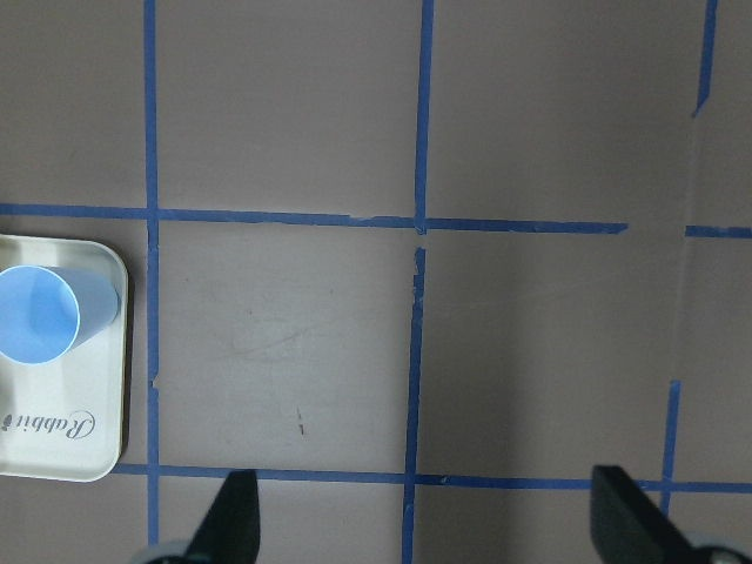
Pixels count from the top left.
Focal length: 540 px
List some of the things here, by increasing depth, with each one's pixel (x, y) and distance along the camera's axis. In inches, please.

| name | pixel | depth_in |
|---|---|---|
| blue plastic cup | [46, 313] | 18.6 |
| white rectangular tray | [61, 418] | 19.8 |

